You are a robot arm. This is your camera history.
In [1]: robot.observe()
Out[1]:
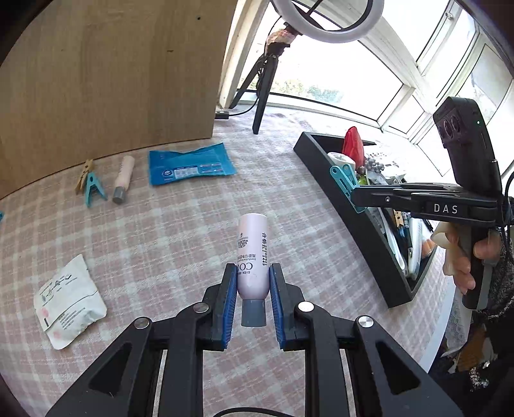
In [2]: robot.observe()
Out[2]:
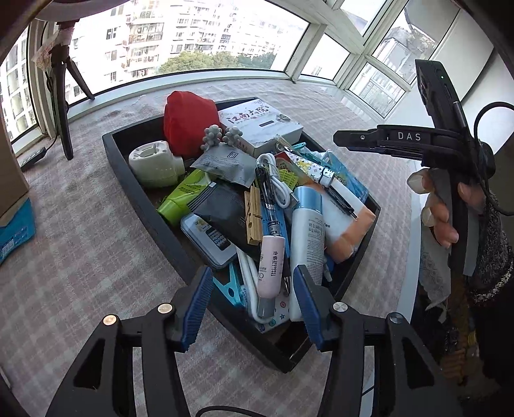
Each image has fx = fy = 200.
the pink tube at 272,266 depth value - 16.1 cm
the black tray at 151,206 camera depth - 17.2 cm
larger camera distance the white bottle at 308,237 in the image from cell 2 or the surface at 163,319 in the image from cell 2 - the white bottle at 308,237 in the image from cell 2
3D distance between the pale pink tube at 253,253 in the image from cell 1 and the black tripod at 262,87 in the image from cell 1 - 32.7 cm
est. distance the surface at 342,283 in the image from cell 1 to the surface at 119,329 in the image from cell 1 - 27.5 cm
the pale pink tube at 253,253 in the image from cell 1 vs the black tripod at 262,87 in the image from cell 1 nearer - the pale pink tube
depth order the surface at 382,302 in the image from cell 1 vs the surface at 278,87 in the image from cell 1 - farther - the surface at 278,87 in the image from cell 1
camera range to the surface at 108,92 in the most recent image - 28.0 cm
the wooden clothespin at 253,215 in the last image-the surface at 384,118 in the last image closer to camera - the wooden clothespin at 253,215 in the last image
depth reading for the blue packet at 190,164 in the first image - 26.6 cm
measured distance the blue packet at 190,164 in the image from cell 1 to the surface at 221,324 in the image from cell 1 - 24.4 cm
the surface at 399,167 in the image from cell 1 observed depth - 41.7 cm
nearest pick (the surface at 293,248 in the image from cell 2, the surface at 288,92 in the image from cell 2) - the surface at 293,248 in the image from cell 2
